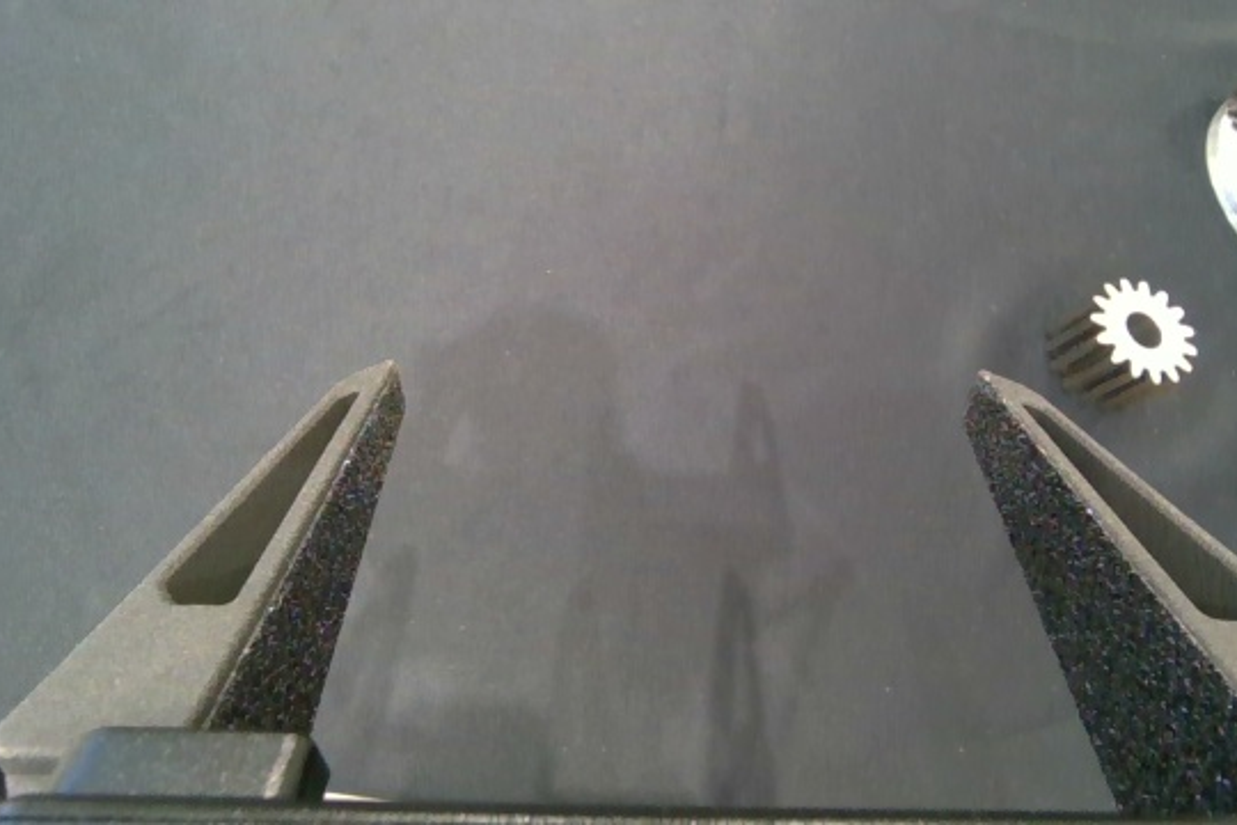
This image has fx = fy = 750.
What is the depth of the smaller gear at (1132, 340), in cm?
26.5
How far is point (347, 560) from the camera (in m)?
0.101
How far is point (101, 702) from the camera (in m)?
0.064
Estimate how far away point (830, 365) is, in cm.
26.7
